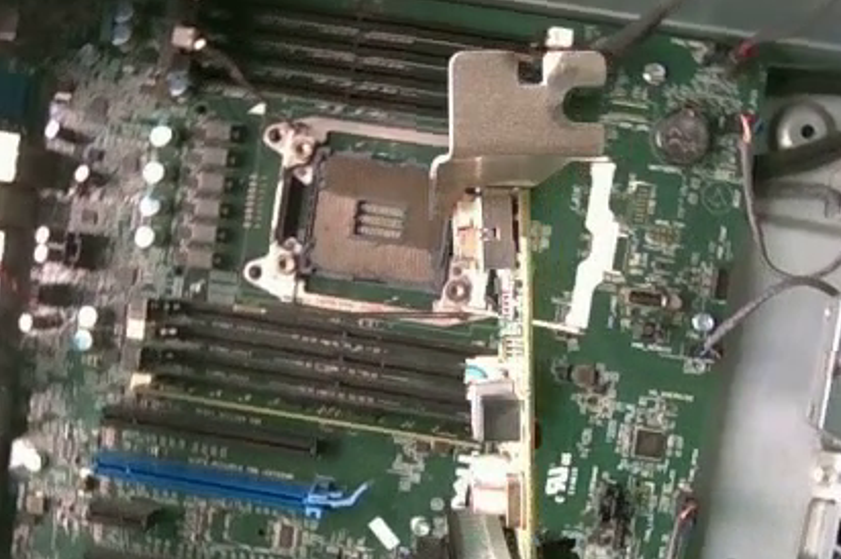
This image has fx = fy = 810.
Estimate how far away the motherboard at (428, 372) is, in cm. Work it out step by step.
Physical size ~ 28.8 cm
Endpoints: (20, 345), (717, 392)
Size in pixels = sqrt((717 - 20)**2 + (392 - 345)**2) = 699 px
Depth = focal length * physical size / size in pixels = 810 * 28.8 / 699 = 33.4 cm
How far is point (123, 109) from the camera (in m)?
0.328
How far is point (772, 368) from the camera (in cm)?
33.7
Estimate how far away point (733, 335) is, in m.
0.336
